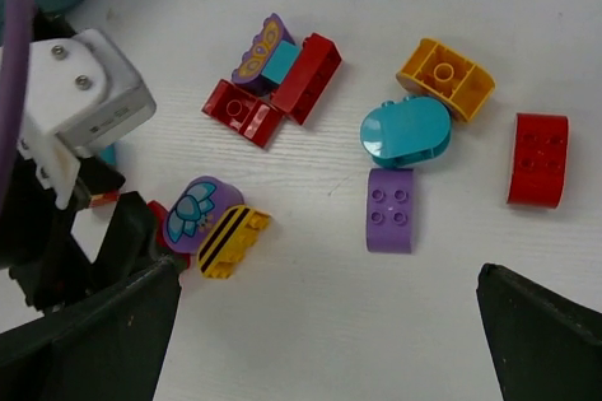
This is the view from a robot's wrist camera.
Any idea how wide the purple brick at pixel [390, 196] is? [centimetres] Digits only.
3.1
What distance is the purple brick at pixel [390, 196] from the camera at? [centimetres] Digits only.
35.6
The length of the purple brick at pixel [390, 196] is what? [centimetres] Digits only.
5.9
